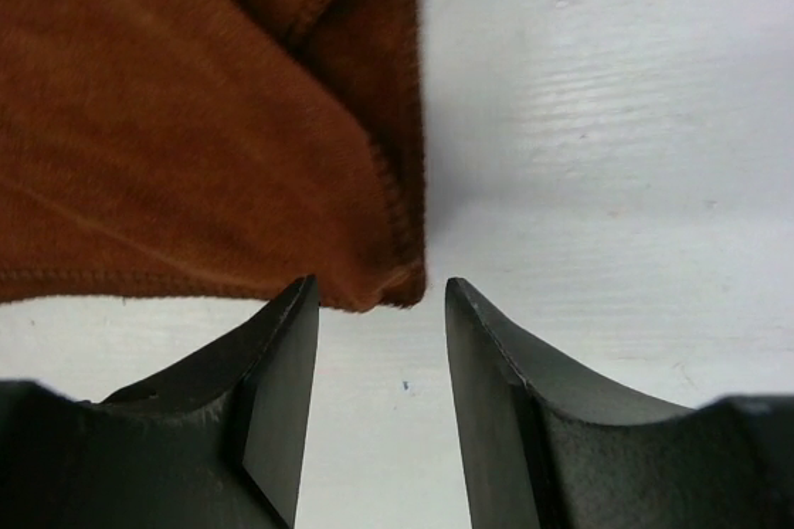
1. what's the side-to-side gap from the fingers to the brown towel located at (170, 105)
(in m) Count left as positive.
+0.063
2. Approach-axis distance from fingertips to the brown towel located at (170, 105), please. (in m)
0.052
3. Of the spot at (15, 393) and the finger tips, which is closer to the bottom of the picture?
the spot at (15, 393)
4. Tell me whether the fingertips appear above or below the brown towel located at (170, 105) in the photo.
below
